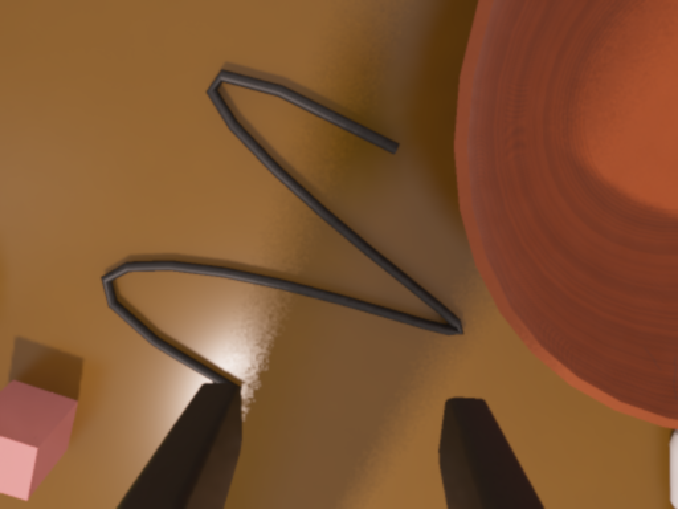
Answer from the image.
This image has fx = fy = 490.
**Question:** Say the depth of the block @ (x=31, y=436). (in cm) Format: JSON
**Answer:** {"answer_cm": 19.1}

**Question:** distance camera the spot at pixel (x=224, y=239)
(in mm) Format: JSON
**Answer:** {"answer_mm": 185}

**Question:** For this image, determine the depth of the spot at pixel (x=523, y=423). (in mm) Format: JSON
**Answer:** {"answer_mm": 209}

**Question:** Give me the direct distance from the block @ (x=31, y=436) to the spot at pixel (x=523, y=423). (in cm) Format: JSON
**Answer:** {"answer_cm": 20.0}

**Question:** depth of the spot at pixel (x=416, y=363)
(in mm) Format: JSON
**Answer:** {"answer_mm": 201}

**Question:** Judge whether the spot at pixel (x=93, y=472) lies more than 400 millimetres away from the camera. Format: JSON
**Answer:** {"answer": false}

